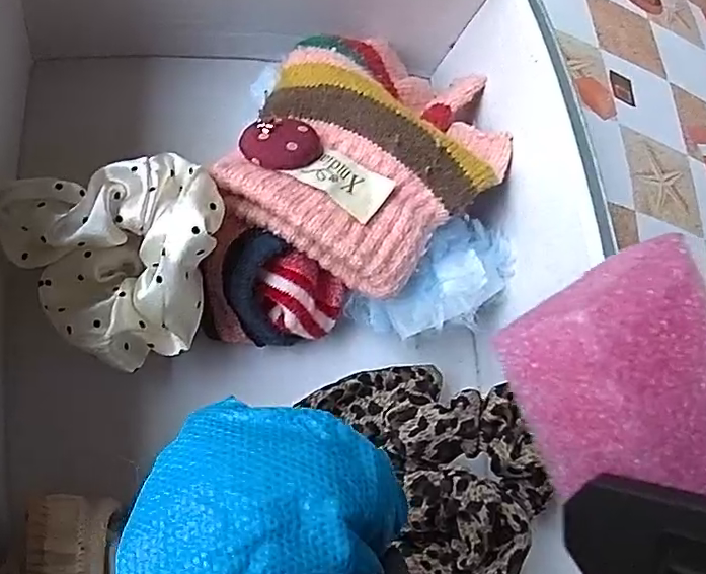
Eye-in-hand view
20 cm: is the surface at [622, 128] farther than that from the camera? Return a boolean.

true

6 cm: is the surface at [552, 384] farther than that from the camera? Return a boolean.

true

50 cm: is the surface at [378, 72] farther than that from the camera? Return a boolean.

false

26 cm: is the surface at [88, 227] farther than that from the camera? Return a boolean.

false

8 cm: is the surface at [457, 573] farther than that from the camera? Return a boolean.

true

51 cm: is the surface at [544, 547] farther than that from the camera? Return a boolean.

false

